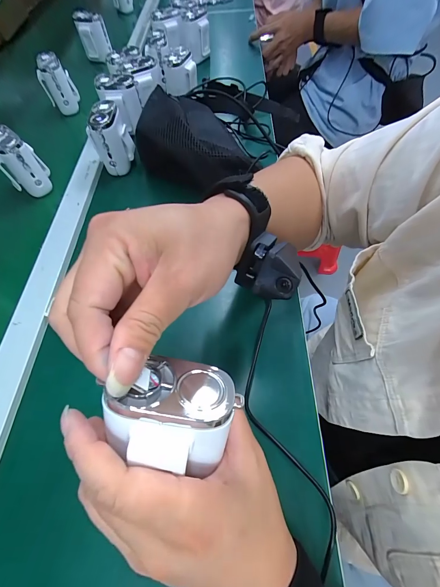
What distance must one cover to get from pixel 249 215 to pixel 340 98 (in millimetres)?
727

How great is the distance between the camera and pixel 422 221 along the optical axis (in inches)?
7.54

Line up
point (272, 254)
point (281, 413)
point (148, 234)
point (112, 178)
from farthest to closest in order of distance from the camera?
1. point (112, 178)
2. point (281, 413)
3. point (272, 254)
4. point (148, 234)

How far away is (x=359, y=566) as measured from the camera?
336 millimetres

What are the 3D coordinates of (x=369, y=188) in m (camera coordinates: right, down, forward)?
(0.126, -0.089, 0.233)

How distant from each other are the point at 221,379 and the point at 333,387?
173 mm

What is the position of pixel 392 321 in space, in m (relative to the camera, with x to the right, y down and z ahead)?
(0.130, 0.021, 0.208)

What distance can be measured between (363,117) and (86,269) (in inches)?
33.56

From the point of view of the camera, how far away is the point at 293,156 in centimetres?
29.2

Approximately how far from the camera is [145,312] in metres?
0.129

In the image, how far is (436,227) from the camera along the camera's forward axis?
0.613 feet

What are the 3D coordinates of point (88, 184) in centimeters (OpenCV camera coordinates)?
(-21.4, -17.7, 44.7)

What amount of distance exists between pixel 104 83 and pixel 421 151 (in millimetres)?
486

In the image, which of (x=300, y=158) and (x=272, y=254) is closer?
(x=272, y=254)

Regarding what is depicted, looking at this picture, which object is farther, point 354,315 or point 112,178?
point 112,178

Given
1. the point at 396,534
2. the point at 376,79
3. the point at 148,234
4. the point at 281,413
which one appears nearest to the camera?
the point at 148,234

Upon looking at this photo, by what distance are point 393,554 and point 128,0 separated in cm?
137.2

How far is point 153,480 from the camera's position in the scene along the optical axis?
12.2 centimetres

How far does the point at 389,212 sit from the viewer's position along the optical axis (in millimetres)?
219

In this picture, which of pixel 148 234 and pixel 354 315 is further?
pixel 354 315

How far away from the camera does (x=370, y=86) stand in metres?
0.674

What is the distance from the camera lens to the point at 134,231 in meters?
0.131

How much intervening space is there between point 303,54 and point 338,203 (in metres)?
0.733
